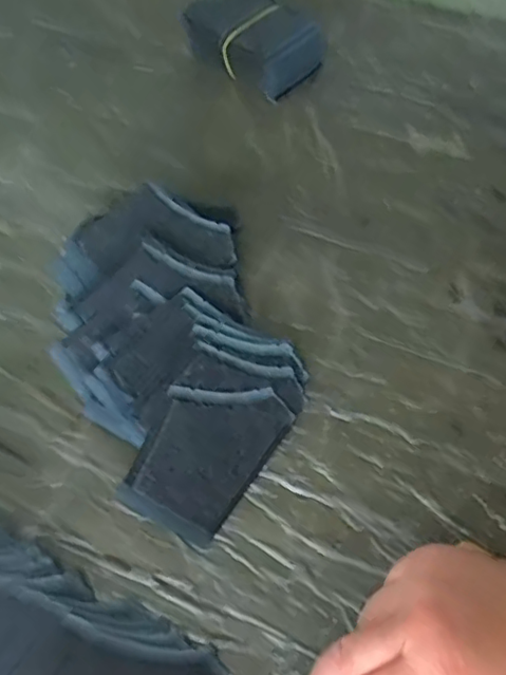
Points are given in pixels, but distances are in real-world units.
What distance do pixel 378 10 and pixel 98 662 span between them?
58.8 centimetres

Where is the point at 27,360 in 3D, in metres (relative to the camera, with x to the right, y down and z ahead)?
(-0.157, 0.016, 0.440)

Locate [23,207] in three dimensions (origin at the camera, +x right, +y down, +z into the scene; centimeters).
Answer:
(-18.5, -10.5, 51.1)

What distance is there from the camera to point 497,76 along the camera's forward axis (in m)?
0.553

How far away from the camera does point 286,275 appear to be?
1.528 ft

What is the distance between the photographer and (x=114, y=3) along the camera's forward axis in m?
0.626

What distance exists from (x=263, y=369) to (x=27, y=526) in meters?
0.176

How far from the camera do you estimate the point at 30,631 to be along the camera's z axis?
0.342 metres

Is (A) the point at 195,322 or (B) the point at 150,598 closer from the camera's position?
(B) the point at 150,598

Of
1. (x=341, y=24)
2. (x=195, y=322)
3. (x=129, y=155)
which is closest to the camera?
(x=195, y=322)

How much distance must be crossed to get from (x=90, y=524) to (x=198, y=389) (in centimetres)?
10.5

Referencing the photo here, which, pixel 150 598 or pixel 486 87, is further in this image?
pixel 486 87

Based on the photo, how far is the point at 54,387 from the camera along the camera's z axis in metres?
0.429

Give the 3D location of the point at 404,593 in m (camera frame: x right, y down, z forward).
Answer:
(0.073, 0.124, 0.307)

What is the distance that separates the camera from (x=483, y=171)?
1.655 feet

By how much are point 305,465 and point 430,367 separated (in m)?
0.108

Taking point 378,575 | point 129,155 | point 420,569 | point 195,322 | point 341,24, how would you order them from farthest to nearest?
point 341,24 > point 129,155 > point 195,322 > point 378,575 > point 420,569

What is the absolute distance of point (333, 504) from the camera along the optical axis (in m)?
0.381

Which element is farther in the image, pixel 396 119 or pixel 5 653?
pixel 396 119

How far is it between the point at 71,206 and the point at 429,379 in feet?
1.013

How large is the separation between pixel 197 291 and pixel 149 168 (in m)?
0.151

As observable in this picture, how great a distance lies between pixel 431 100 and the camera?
55.0 cm

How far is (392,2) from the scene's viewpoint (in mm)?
606
